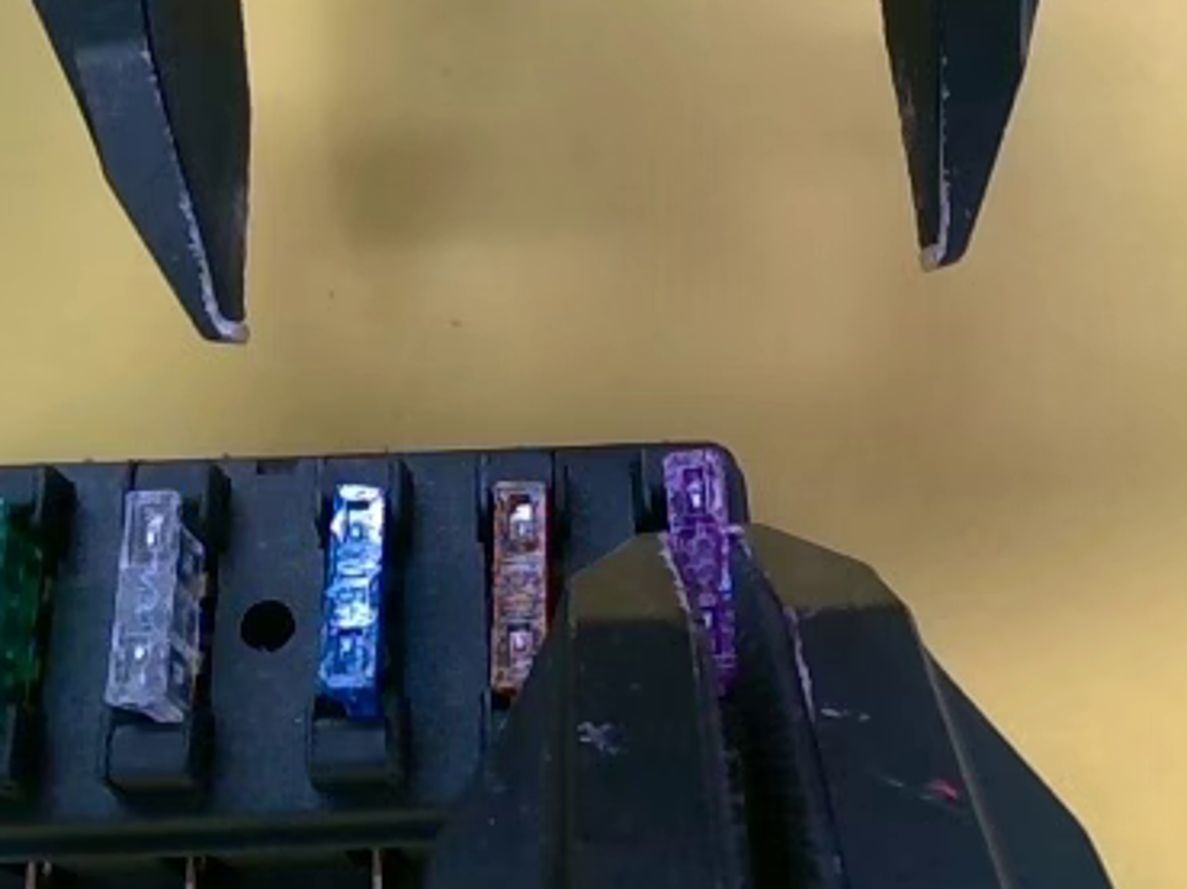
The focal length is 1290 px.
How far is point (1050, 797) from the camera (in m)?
0.069
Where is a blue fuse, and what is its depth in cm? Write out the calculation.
Pixel: (351, 627)
Opposite edges: (350, 717), (355, 486)
Apparent size = sqrt((355 - 350)^2 + (717 - 486)^2) = 231 px
Actual size ≈ 2.0 cm
Depth = focal length * actual size / apparent size = 1290 * 2.0 / 231 = 11.2 cm
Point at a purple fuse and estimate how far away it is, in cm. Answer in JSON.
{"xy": [694, 473], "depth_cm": 11.4}
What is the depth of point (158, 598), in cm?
10.7
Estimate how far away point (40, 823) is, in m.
0.106
